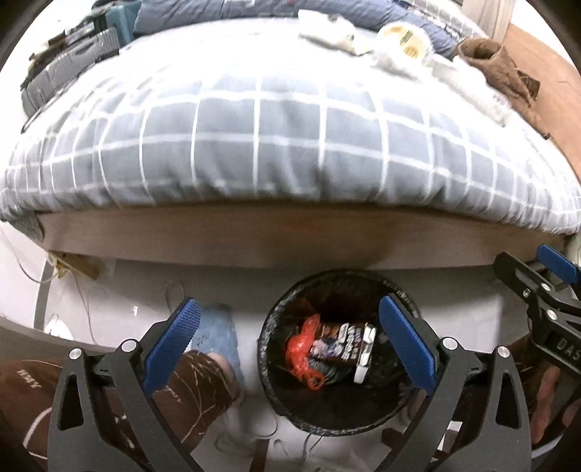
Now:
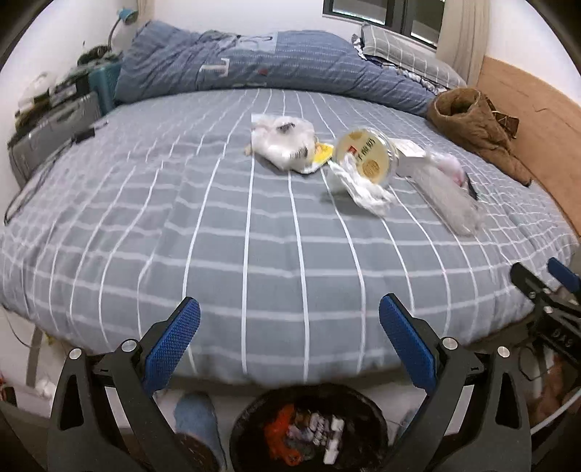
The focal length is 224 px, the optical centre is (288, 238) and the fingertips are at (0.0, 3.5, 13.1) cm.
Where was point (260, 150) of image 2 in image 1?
[311, 31]
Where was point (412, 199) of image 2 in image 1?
[446, 89]
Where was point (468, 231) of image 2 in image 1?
[496, 119]
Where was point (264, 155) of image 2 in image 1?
[315, 37]
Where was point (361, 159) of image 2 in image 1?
[402, 46]
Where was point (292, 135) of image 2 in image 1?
[339, 23]
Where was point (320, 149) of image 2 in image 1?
[361, 44]
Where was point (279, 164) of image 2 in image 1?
[329, 41]
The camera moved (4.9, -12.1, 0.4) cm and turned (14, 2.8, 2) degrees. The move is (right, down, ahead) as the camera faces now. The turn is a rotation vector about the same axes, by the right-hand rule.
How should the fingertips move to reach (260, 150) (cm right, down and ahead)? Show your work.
Same point in image 1: (311, 31)
Lens distortion: too large to triangulate
Depth ~ 28.6 cm
Right of the camera ~ -3.7 cm
Down from the camera ~ -12.0 cm
Offset = (right, down, depth) - fingertips = (-3.7, -12.0, 28.6) - (0.0, 3.5, 13.1) = (-3.7, -15.5, 15.5) cm
Between the fingers? no
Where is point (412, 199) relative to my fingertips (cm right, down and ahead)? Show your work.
Same point in image 1: (446, 89)
Lens distortion: too large to triangulate
Depth ~ 27.7 cm
Right of the camera ~ 17.4 cm
Down from the camera ~ -5.5 cm
Offset = (right, down, depth) - fingertips = (17.4, -5.5, 27.7) - (0.0, 3.5, 13.1) = (17.4, -9.0, 14.6) cm
Between the fingers? no
